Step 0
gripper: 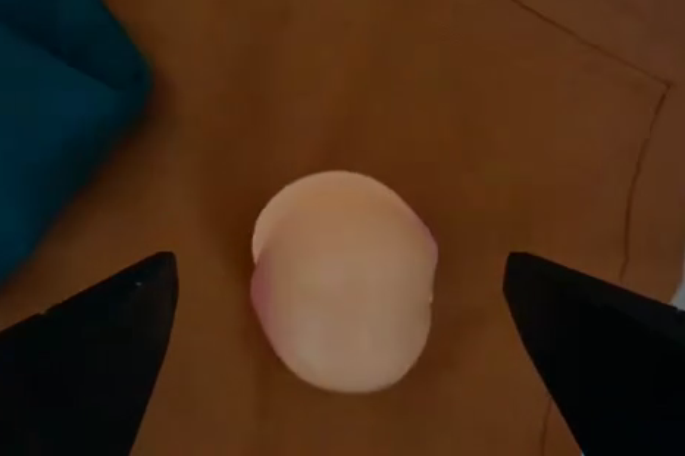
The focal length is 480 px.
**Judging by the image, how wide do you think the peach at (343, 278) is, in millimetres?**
Approximately 48 mm.

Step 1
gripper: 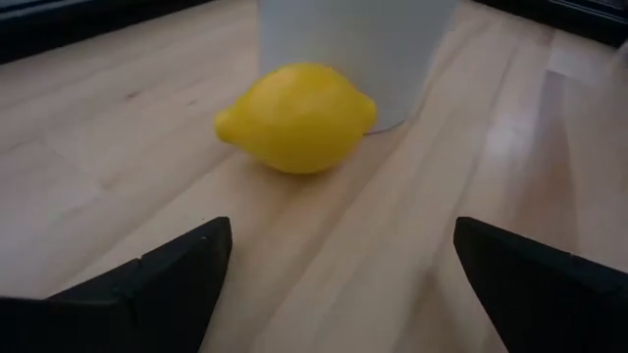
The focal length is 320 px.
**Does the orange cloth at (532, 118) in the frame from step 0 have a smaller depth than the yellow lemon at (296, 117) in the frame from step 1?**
No.

